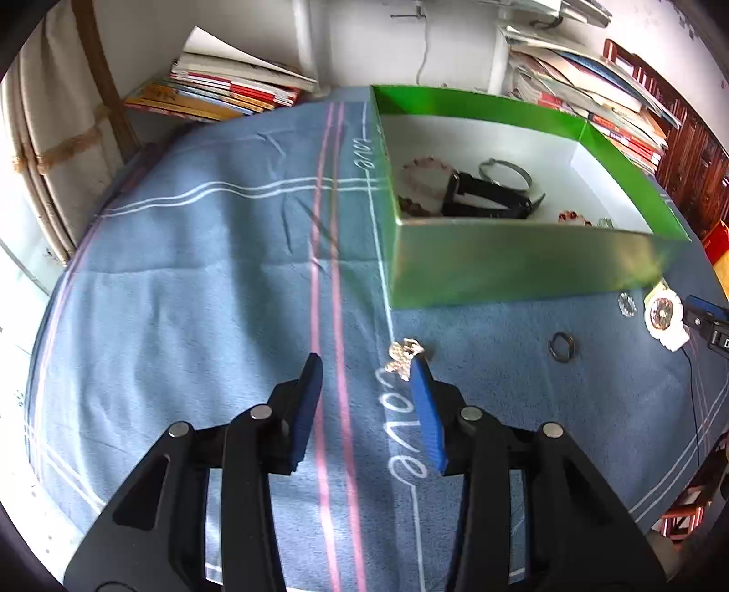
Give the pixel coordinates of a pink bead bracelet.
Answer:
(422,176)

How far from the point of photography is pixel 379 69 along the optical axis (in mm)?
423

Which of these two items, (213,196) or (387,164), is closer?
(387,164)

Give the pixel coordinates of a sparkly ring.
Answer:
(627, 304)

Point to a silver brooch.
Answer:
(403,358)

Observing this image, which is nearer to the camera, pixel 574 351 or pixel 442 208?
pixel 574 351

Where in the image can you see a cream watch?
(665, 319)

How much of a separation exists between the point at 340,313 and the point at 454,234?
8.7cm

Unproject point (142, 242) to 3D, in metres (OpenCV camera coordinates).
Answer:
(-0.226, -0.048, 0.218)

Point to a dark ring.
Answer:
(563, 349)

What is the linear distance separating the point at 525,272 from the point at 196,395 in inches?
8.22

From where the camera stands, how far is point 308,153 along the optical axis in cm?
27.5

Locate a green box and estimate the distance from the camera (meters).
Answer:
(524, 269), 0.137 meters

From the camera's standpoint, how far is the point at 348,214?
0.218m

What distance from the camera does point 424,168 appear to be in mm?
248

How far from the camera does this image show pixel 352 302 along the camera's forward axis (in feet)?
0.576

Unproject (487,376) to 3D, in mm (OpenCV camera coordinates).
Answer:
(71, 50, 146)

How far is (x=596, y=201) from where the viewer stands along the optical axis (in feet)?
0.764

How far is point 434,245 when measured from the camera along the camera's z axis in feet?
0.393

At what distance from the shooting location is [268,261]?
0.196m

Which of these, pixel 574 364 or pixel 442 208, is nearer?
pixel 574 364

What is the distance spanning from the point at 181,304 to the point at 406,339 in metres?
0.164

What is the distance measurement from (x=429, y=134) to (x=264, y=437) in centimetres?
29.9
